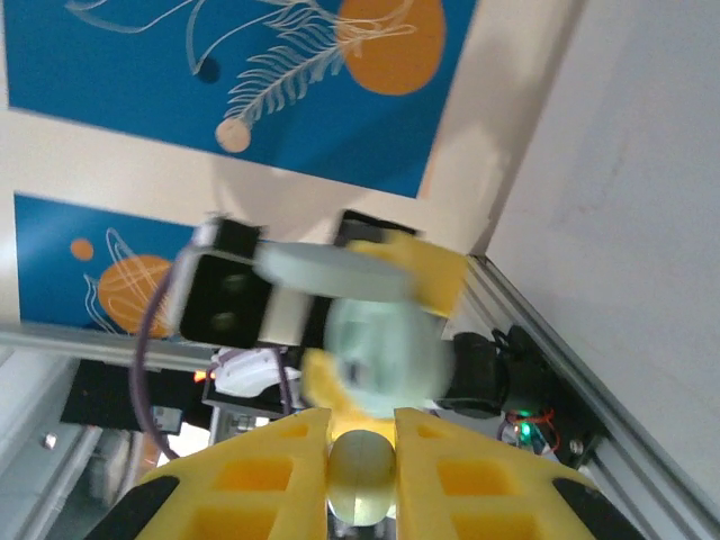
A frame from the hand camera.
Quick one: the pale mint earbud at x=362, y=473 or the spot at x=705, y=331, which is farther out from the camera?
Answer: the spot at x=705, y=331
How far off is the spot at x=626, y=360 from whoever took this picture?
Answer: 42.9 cm
How far into the scene is the spot at x=181, y=271, counting from the camera?
Answer: 19.2 cm
closest to cam between the spot at x=401, y=403 and the spot at x=586, y=86?
Answer: the spot at x=401, y=403
Depth estimate for the spot at x=556, y=66, please.
Answer: 65.3 cm
Please determine how far apart the pale mint earbud at x=362, y=473 and the spot at x=154, y=24 are.
Answer: 68.7 cm
what depth is the spot at x=154, y=24 at
Answer: 59.3 cm
